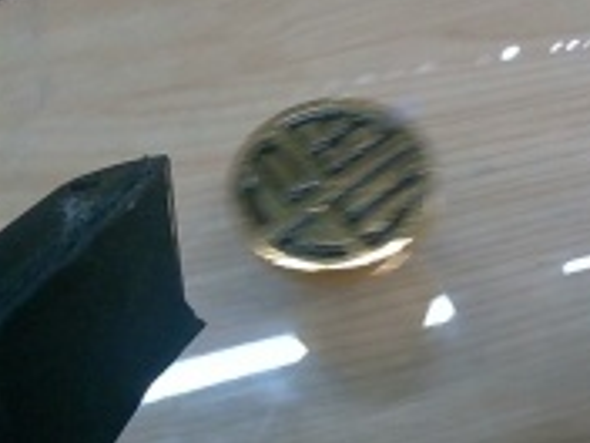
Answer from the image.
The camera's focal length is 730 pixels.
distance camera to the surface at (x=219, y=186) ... 0.16 m
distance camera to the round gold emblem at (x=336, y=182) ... 0.12 m
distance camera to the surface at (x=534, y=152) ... 0.15 m
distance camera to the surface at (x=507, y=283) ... 0.14 m
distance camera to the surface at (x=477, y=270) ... 0.14 m
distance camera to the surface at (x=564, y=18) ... 0.17 m
